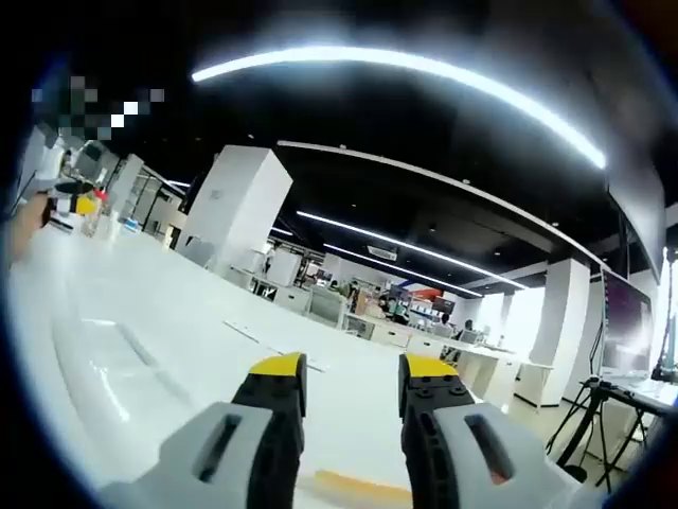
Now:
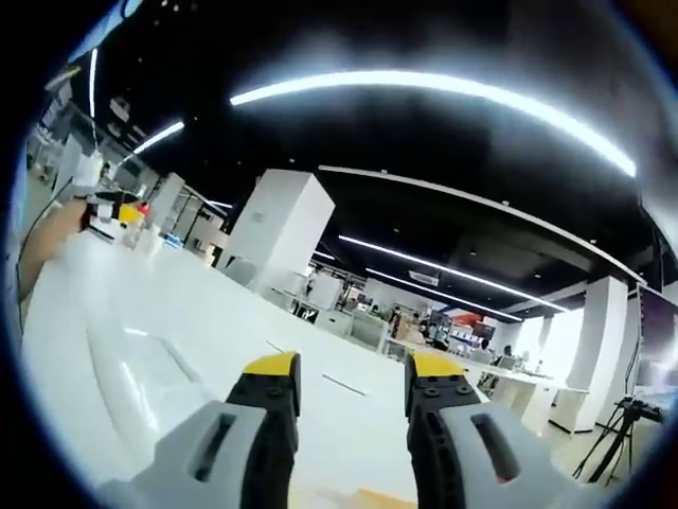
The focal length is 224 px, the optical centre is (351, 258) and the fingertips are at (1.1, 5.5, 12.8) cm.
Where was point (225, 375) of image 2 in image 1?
[185, 358]
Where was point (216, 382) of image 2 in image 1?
[175, 365]
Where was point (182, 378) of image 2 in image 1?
[138, 362]
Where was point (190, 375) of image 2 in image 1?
[145, 359]
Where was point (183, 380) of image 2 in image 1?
[139, 364]
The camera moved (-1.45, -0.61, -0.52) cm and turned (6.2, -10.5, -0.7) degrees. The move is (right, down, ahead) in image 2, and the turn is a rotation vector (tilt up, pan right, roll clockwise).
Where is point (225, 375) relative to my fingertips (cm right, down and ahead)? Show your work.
In image 1: (185, 358)
Lens distortion: too large to triangulate
Depth ≈ 25.8 cm
Right of the camera ≈ -18.7 cm
Down from the camera ≈ 17.4 cm
Offset = (right, down, depth) − fingertips = (-18.7, 17.4, 25.8) − (1.1, 5.5, 12.8) = (-19.8, 11.9, 13.0) cm
Between the fingers? no
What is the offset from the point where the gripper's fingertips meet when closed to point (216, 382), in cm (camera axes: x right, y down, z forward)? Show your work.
In image 1: (175, 365)
Lens distortion: too large to triangulate
Depth ≈ 22.9 cm
Right of the camera ≈ -18.4 cm
Down from the camera ≈ 16.9 cm
Offset = (right, down, depth) − fingertips = (-18.4, 16.9, 22.9) − (1.1, 5.5, 12.8) = (-19.5, 11.4, 10.1) cm
Between the fingers? no
